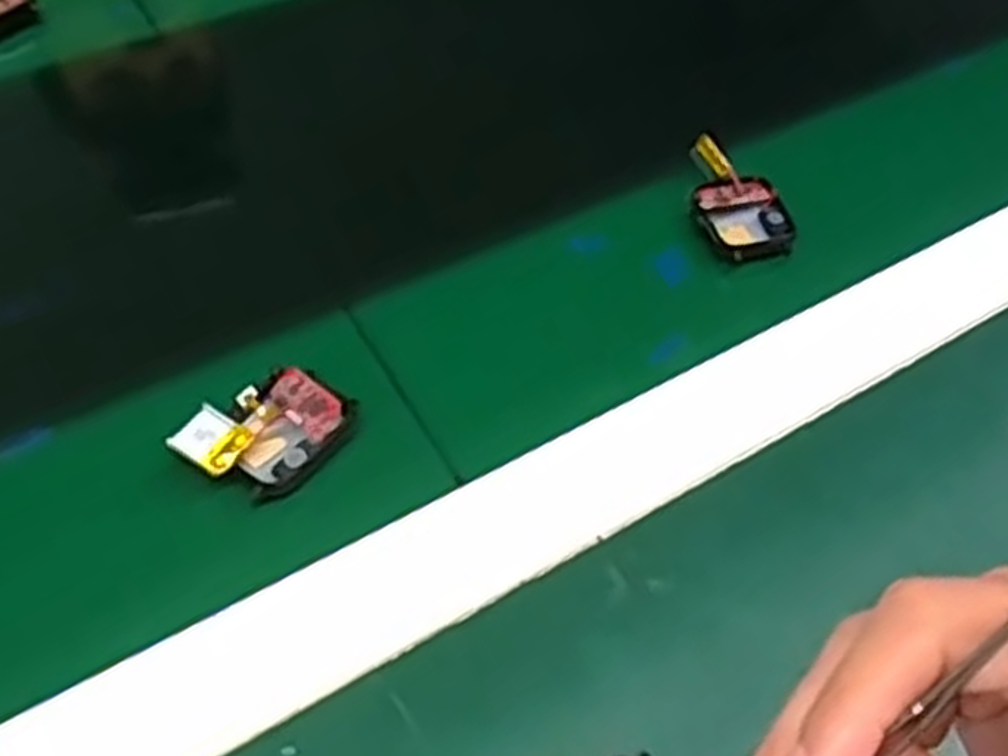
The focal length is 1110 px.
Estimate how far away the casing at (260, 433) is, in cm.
38.6
